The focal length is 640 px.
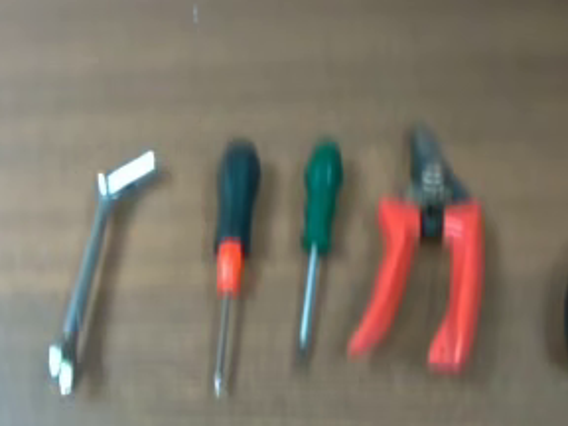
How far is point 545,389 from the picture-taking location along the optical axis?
257mm

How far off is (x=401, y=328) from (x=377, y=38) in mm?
254

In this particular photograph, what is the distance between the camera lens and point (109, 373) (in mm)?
274

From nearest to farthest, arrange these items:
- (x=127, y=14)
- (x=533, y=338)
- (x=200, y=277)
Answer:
(x=533, y=338) < (x=200, y=277) < (x=127, y=14)

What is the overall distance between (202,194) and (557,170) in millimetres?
196

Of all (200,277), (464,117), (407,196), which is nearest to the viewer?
(200,277)

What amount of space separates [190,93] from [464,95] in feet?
0.585

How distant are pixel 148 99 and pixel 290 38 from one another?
118mm

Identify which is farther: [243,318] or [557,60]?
[557,60]

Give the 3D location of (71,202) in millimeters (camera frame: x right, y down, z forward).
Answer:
(-117, -6, 354)

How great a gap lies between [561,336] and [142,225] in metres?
0.209

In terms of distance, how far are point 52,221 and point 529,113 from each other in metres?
0.286

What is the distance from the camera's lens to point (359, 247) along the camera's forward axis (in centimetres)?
31.8

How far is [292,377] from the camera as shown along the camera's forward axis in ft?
0.880

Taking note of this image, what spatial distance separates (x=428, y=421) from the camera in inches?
9.85

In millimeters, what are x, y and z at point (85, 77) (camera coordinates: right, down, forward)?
(-138, -95, 448)

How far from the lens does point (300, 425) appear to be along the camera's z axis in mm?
253

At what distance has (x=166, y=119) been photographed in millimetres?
405

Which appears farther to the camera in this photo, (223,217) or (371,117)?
(371,117)

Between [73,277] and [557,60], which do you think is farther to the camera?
[557,60]

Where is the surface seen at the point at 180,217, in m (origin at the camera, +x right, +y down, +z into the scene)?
(-0.055, 0.002, 0.340)

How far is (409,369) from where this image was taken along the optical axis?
10.52 inches

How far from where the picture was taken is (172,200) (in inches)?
13.81
